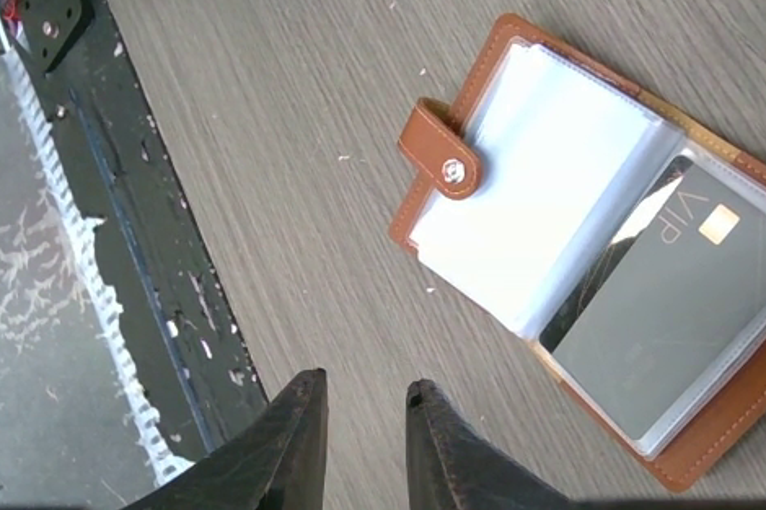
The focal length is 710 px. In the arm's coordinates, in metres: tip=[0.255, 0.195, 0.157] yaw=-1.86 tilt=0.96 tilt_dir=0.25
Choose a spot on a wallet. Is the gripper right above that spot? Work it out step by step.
Wallet: pixel (677, 325)
Spot straight below the gripper: (587, 328)
Gap right in the picture ≈ 0.032 m
Gap up in the picture ≈ 0.003 m
Picture right, in the arm's axes = (cos(yaw), sin(yaw)) = (cos(-1.86), sin(-1.86)) = (-0.285, -0.958)
Picture up, in the arm's axes = (-sin(yaw), cos(yaw)) = (0.958, -0.285)
Move = gap right × picture right + gap up × picture up = 0.032 × (-0.285, -0.958) + 0.003 × (0.958, -0.285) = (-0.006, -0.032) m
New position = tip + move = (0.255, 0.195) + (-0.006, -0.032) = (0.249, 0.163) m
Distance to move = √((-0.006)² + (-0.032)²) = 0.033 m
Lined up (within 0.02 m)? 0.033 ≥ 0.02, so no
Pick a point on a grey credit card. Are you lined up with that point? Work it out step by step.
Grey credit card: pixel (714, 255)
Spot straight below the gripper: (587, 328)
Gap right in the picture ≈ 0.043 m
Gap up in the picture ≈ 0.027 m
Picture right, in the arm's axes = (cos(yaw), sin(yaw)) = (cos(-1.86), sin(-1.86)) = (-0.285, -0.958)
Picture up, in the arm's axes = (-sin(yaw), cos(yaw)) = (0.958, -0.285)
Move = gap right × picture right + gap up × picture up = 0.043 × (-0.285, -0.958) + 0.027 × (0.958, -0.285) = (0.014, -0.049) m
New position = tip + move = (0.255, 0.195) + (0.014, -0.049) = (0.269, 0.146) m
Distance to move = √(0.014² + (-0.049)²) = 0.051 m
Lined up (within 0.02 m)? 0.051 ≥ 0.02, so no
